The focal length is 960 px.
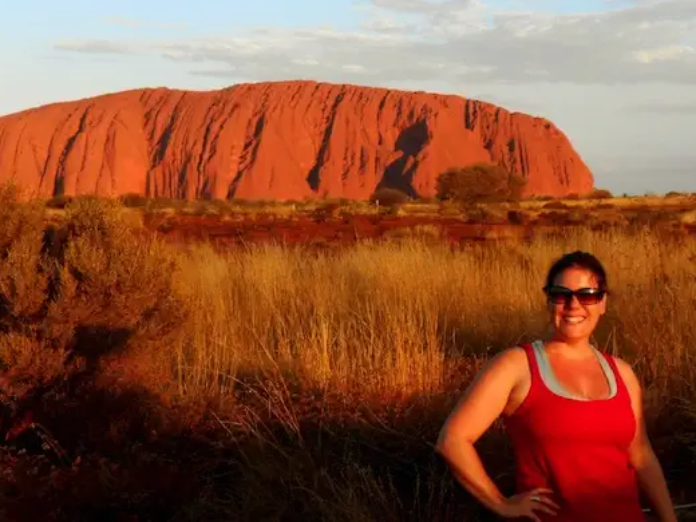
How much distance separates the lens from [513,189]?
67.6 m

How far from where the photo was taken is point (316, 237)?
2272 centimetres

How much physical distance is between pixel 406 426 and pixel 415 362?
2.75 ft

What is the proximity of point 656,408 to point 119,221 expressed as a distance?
12.6 feet

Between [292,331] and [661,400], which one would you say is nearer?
[661,400]

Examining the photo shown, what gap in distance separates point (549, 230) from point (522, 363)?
66.5ft

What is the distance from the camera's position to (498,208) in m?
39.2

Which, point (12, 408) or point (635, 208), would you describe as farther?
point (635, 208)

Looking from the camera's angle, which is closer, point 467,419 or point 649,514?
point 467,419

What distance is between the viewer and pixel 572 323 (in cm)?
265

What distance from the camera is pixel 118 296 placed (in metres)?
6.39

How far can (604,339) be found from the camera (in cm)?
739

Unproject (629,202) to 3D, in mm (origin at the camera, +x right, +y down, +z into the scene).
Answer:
(15414, -3186, 52699)

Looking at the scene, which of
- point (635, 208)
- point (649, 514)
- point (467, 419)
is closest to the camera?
point (467, 419)

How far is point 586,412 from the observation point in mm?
2482

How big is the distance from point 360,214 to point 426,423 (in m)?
32.4

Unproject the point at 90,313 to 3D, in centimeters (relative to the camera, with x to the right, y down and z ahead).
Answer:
(-169, 35, 624)

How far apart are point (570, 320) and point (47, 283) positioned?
14.6 ft

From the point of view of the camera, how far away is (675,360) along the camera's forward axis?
6.08m

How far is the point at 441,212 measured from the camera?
41.3 meters

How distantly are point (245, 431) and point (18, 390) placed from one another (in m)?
1.53

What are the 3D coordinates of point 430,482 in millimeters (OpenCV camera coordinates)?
(387, 1042, 4509)

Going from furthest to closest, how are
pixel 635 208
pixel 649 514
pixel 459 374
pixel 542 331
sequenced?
1. pixel 635 208
2. pixel 542 331
3. pixel 459 374
4. pixel 649 514
